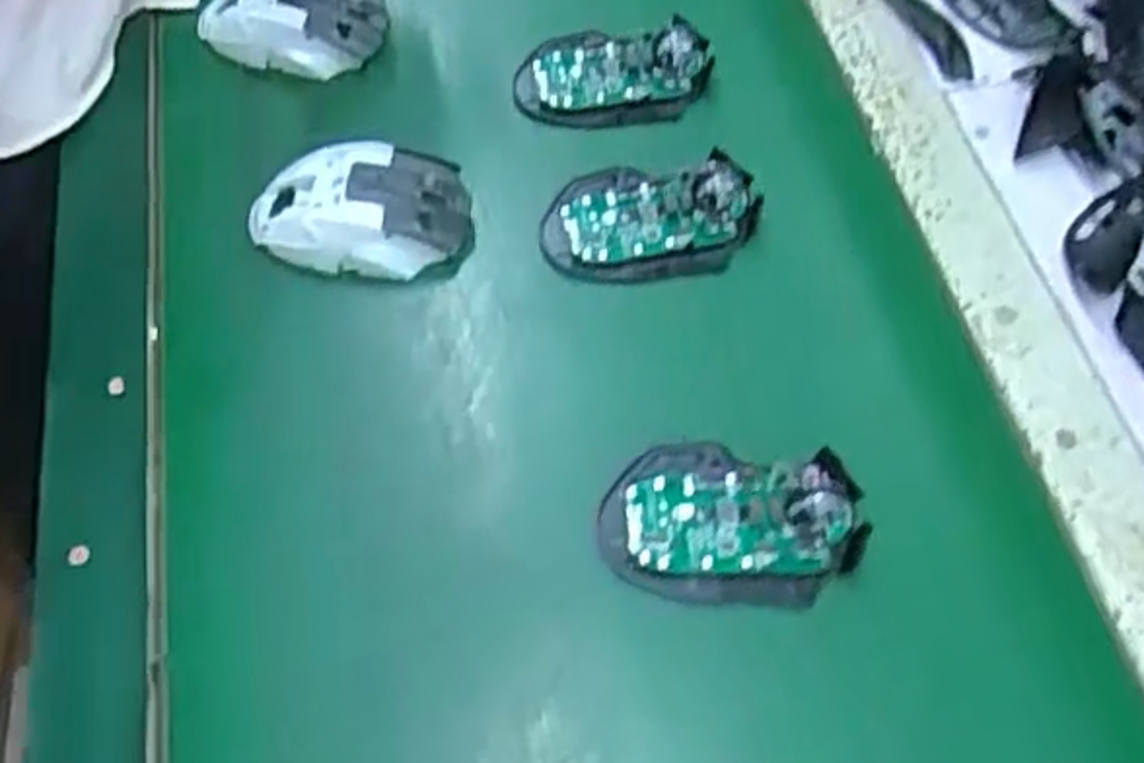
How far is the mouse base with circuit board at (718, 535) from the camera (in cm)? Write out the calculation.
Edge pixels: (597, 519), (871, 532)
True span ≈ 12.2 cm
Apparent span = √((871 - 597)² + (532 - 519)²) = 274 px
Focal length ≈ 1170 px
Depth = focal length · true span / apparent span = 1170 · 12.2 / 274 = 52.1 cm
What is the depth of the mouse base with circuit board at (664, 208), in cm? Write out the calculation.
Edge pixels: (539, 243), (762, 202)
True span ≈ 12.1 cm
Apparent span = √((762 - 539)² + (243 - 202)²) = 227 px
Depth = focal length · true span / apparent span = 1170 · 12.1 / 227 = 62.4 cm
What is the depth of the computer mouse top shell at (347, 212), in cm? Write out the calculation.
Edge pixels: (249, 210), (473, 232)
True span ≈ 11.9 cm
Apparent span = √((473 - 249)² + (232 - 210)²) = 225 px
Depth = focal length · true span / apparent span = 1170 · 11.9 / 225 = 61.9 cm
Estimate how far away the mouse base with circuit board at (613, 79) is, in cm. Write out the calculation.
Edge pixels: (512, 94), (715, 60)
True span ≈ 12.1 cm
Apparent span = √((715 - 512)² + (94 - 60)²) = 206 px
Depth = focal length · true span / apparent span = 1170 · 12.1 / 206 = 68.7 cm
